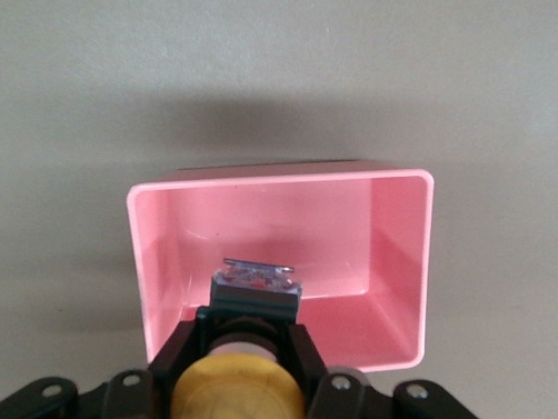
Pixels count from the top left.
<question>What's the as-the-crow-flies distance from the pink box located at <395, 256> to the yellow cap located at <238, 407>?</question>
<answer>15.6 centimetres</answer>
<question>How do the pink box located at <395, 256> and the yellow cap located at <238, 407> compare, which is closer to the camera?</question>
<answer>the yellow cap</answer>
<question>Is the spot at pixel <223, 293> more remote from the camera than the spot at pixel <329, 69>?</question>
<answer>no</answer>
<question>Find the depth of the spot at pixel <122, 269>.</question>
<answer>27.6 centimetres</answer>
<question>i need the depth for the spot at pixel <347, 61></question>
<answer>25.7 centimetres</answer>
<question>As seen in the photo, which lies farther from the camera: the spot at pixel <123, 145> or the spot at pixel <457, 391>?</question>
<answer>the spot at pixel <457, 391></answer>
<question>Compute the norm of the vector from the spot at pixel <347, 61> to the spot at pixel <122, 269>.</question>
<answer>19.2 centimetres</answer>
